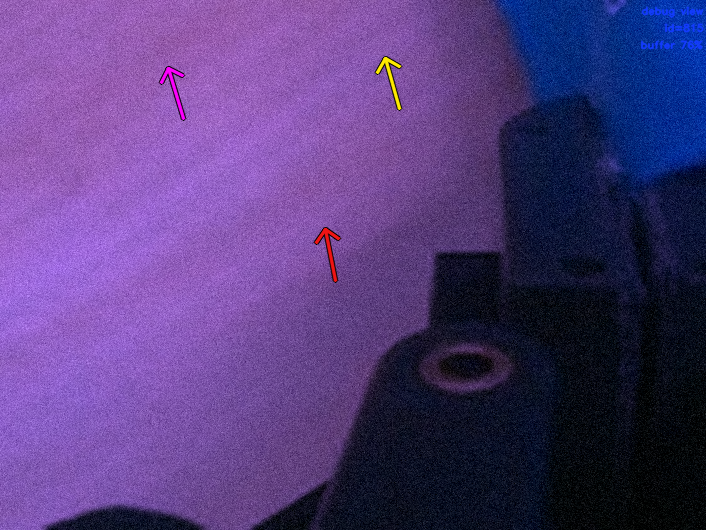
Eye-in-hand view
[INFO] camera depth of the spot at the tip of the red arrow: 139 mm
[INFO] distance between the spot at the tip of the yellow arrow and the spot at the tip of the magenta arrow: 29 mm
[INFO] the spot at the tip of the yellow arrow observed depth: 148 mm
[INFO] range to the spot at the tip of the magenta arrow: 151 mm
